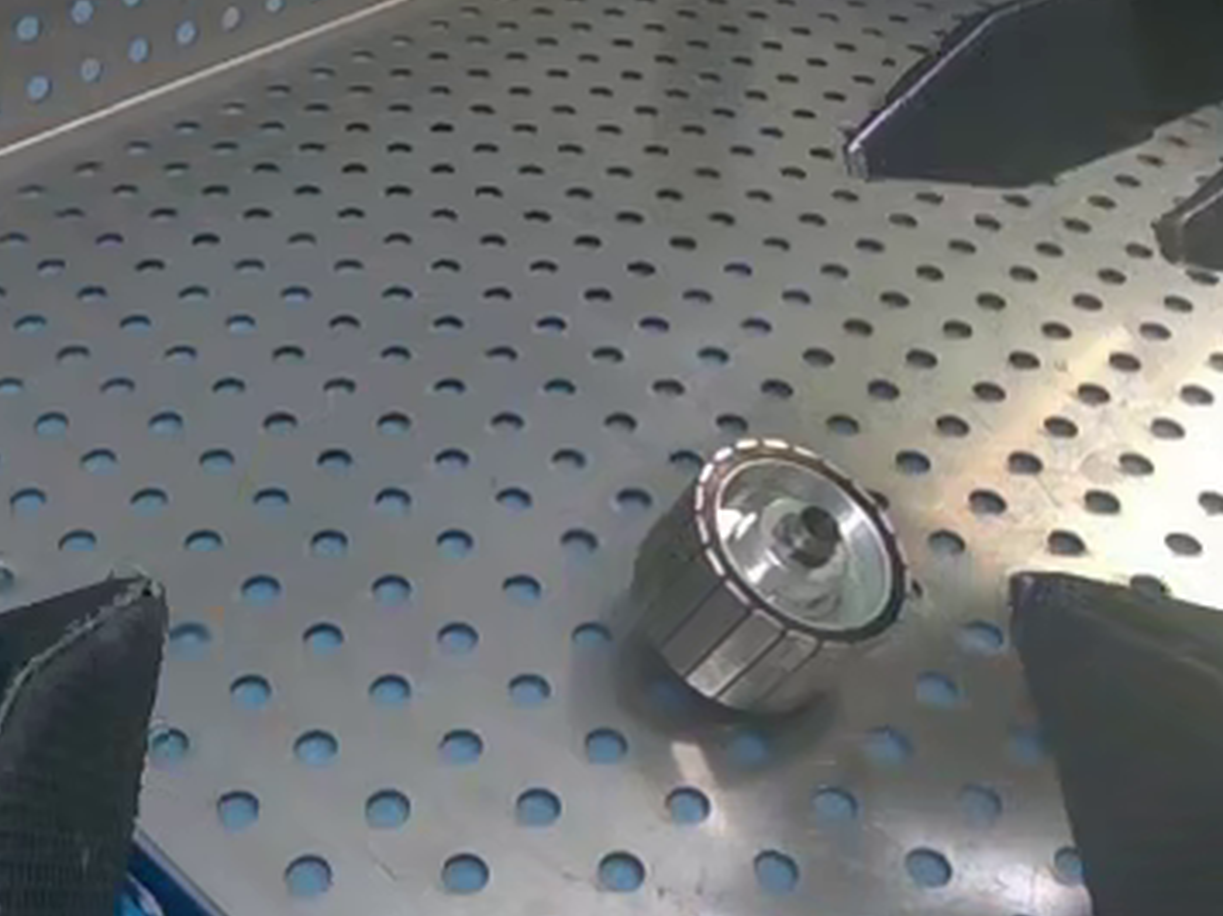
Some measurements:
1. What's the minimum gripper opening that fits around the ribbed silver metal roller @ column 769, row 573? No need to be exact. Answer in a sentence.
To fit around the ribbed silver metal roller @ column 769, row 573, the fingers should spread 4 centimetres.
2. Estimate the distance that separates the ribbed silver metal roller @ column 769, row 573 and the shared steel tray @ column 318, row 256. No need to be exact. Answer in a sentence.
The 3D distance between the ribbed silver metal roller @ column 769, row 573 and the shared steel tray @ column 318, row 256 comes to 14 centimetres.
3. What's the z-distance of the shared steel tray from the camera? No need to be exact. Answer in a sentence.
Looking through the camera, the shared steel tray is about 30 centimetres away.
